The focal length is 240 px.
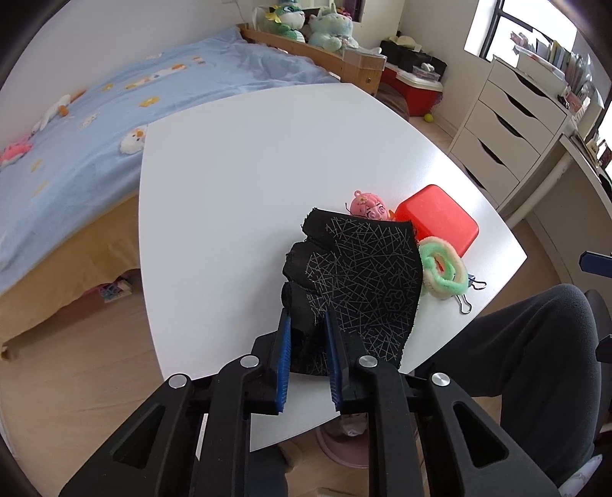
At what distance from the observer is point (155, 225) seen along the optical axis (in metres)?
0.159

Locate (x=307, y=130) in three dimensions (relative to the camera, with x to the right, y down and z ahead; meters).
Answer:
(-0.001, -0.140, 0.230)

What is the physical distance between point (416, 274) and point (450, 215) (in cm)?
7.6

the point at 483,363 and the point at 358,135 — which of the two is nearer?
the point at 358,135

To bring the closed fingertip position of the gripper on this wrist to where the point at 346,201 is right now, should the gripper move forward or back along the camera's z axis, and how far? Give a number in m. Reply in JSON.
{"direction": "forward", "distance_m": 0.053}

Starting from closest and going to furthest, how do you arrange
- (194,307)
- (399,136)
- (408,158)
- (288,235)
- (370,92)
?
(194,307) → (288,235) → (408,158) → (399,136) → (370,92)

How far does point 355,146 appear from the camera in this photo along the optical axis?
0.222 metres

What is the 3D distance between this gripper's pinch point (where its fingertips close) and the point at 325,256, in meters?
0.038

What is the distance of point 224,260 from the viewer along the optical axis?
151mm

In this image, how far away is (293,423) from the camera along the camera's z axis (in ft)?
0.351

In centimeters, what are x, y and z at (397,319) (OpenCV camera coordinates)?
(5.0, 3.4, 12.4)

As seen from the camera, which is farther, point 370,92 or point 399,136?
point 370,92

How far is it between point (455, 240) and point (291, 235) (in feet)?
0.396

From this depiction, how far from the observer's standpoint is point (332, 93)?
0.295 meters

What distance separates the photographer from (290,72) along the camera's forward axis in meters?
0.415

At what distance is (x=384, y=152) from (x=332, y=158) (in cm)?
6.3

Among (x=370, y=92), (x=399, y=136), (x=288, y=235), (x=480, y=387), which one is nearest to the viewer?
(x=288, y=235)

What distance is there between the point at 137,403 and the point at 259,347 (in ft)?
2.318

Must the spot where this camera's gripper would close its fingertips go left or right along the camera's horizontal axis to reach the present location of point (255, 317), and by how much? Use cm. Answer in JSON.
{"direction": "left", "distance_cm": 3.1}

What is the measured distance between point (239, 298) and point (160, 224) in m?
0.094

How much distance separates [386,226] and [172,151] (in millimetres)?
228

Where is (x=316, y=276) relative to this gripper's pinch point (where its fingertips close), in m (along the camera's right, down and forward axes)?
(0.005, -0.025, 0.000)

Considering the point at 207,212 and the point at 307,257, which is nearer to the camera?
the point at 307,257

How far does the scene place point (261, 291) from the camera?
0.468 feet

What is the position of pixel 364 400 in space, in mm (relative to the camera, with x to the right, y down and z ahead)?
(18, 45, 65)

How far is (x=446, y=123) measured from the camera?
1212mm

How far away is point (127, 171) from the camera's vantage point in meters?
0.297
